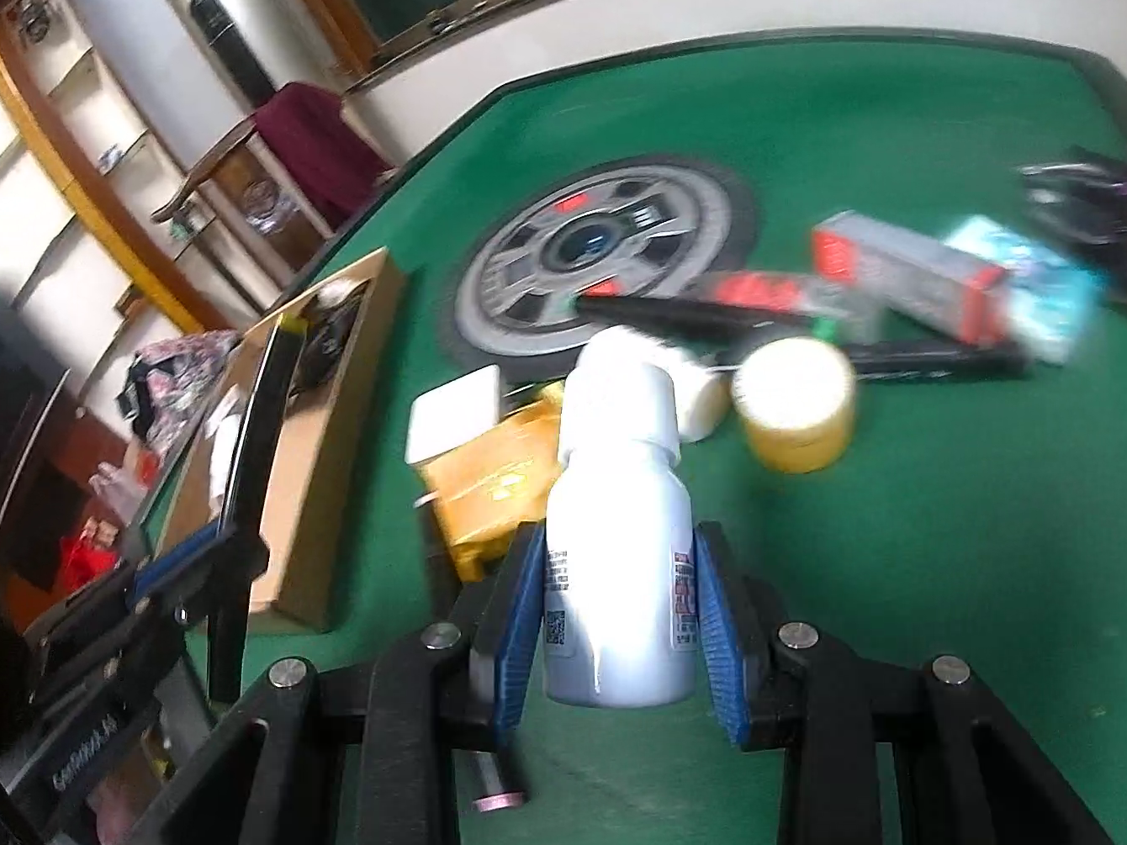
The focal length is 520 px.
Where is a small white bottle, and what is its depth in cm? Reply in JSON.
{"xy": [621, 597], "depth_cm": 10.0}
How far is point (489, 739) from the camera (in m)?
0.065
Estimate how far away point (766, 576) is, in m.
0.168
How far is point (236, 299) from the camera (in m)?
1.609
